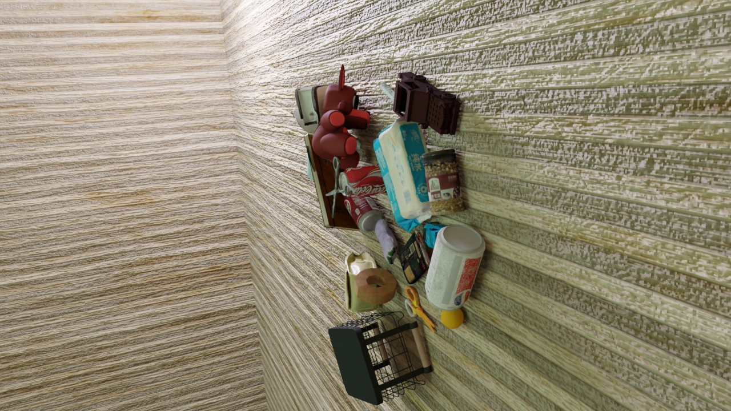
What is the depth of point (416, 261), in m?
1.03
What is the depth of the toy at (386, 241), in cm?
115.9
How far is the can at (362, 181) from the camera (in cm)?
112.5
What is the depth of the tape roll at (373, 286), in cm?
118.0
